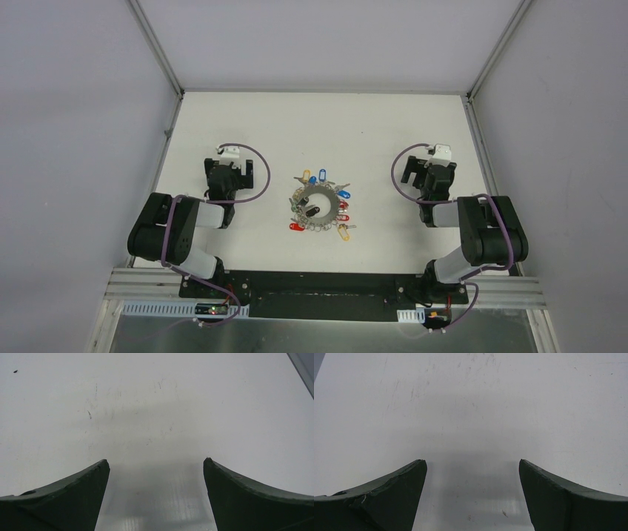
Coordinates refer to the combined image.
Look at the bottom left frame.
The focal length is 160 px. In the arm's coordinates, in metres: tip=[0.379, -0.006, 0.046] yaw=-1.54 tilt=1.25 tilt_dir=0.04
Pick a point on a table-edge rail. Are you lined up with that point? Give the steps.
Table-edge rail: pixel (301, 368)
Where the gripper would land if it went straight down: (157, 468)
Error right in the picture ≈ 0.193 m
Error up in the picture ≈ 0.132 m
Picture right, in the arm's axes = (cos(yaw), sin(yaw)) = (cos(-1.54), sin(-1.54)) = (0.031, -1.000)
Picture up, in the arm's axes = (-sin(yaw), cos(yaw)) = (1.000, 0.031)
Move = error right × picture right + error up × picture up = 0.193 × (0.031, -1.000) + 0.132 × (1.000, 0.031) = (0.138, -0.189) m
New position = tip + move = (0.379, -0.006) + (0.138, -0.189) = (0.517, -0.195) m
Distance to move = √(0.138² + (-0.189)²) = 0.234 m
Lined up (within 0.02 m)? 0.234 ≥ 0.02, so no
